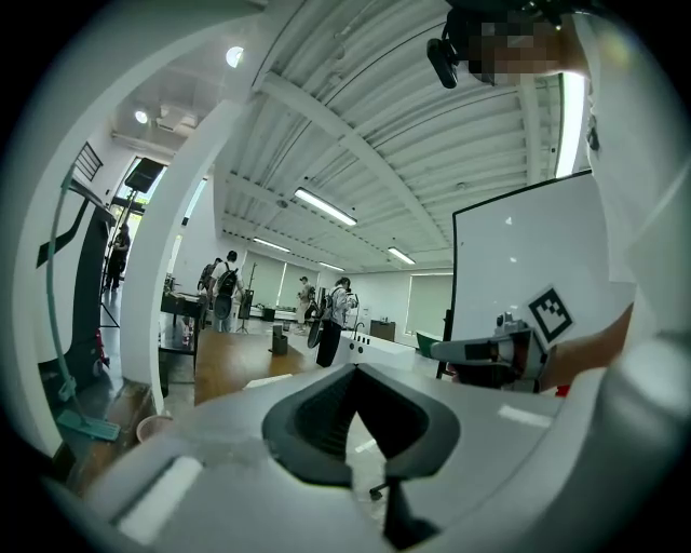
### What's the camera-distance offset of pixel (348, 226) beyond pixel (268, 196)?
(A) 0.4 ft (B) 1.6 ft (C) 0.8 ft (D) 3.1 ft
D

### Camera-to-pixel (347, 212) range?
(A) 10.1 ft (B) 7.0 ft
A

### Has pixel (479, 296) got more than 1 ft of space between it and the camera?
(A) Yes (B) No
A

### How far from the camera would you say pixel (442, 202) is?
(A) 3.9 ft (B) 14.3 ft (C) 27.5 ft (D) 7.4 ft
D

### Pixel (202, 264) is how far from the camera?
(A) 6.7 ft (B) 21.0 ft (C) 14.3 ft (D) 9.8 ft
C

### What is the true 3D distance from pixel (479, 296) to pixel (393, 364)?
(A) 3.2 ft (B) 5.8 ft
B

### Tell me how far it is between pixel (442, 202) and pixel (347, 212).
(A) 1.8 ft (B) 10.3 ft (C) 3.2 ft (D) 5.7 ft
D

